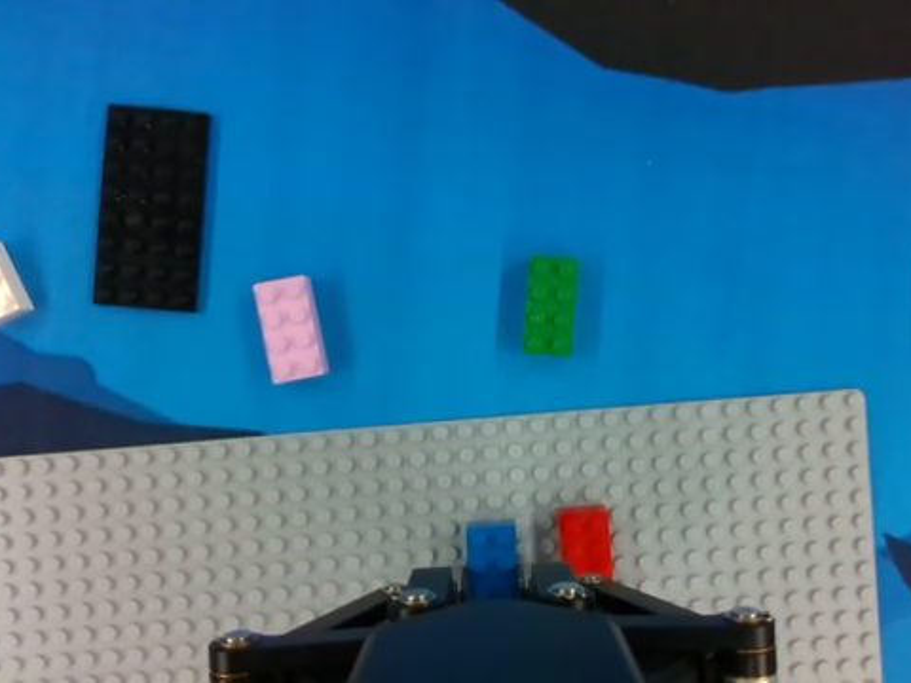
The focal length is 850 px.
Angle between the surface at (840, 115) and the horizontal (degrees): 0
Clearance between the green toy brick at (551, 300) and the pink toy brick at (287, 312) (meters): 0.062
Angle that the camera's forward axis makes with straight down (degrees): 2
